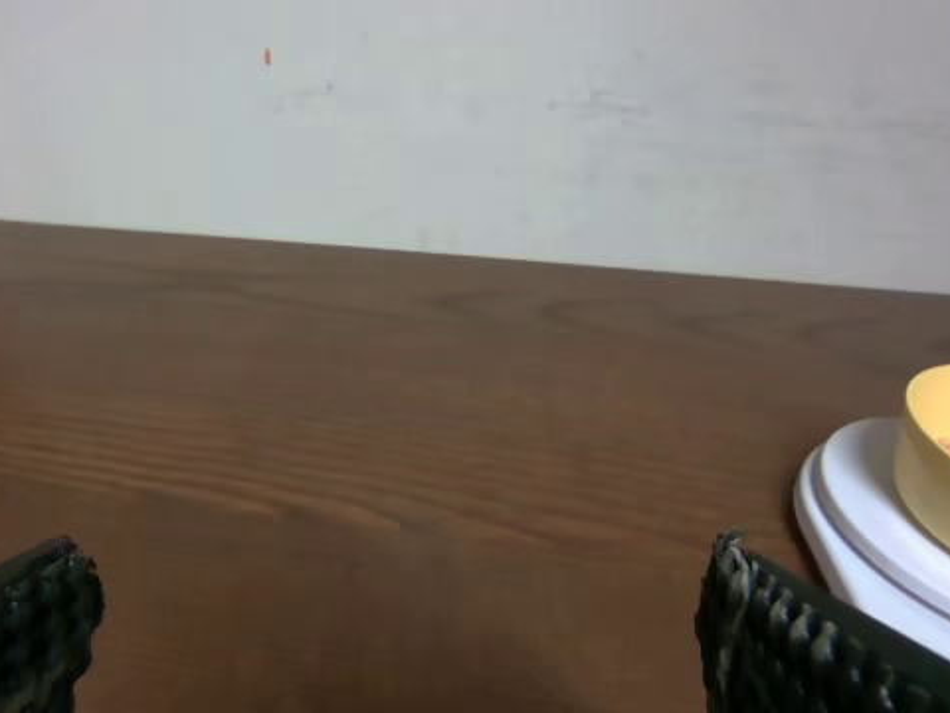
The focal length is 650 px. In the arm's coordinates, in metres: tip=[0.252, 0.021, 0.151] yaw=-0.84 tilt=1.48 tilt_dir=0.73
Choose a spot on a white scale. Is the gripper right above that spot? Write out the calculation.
White scale: at (889, 571)
Going straight down, the gripper lands: below the image
Gap right in the image ≈ 0.211 m
Gap up in the image ≈ 0.122 m
Image right, in the arm's axes = (cos(yaw), sin(yaw)) = (cos(-0.84), sin(-0.84)) = (0.667, -0.745)
Image up, in the arm's axes = (-sin(yaw), cos(yaw)) = (0.745, 0.667)
Move = gap right · image right + gap up · image up = 0.211 · (0.667, -0.745) + 0.122 · (0.745, 0.667) = (0.232, -0.076) m
Goal = tip + move = (0.252, 0.021) + (0.232, -0.076) = (0.484, -0.055) m
Distance to move = √(0.232² + (-0.076)²) = 0.244 m
Lined up (within 0.02 m)? 0.244 ≥ 0.02, so no
